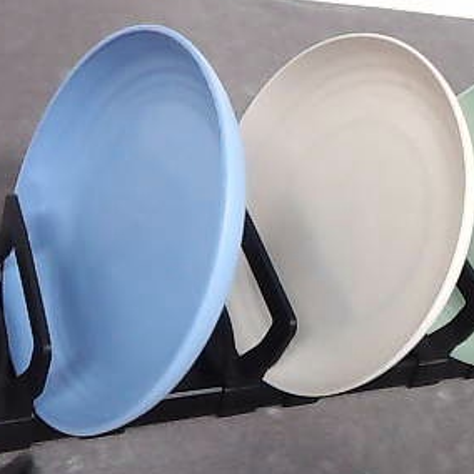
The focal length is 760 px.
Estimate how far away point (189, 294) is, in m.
0.345
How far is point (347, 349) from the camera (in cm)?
41.9
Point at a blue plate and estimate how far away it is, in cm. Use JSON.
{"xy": [132, 176], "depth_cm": 40.0}
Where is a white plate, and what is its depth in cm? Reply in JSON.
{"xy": [354, 134], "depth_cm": 44.8}
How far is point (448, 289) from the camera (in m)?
0.373
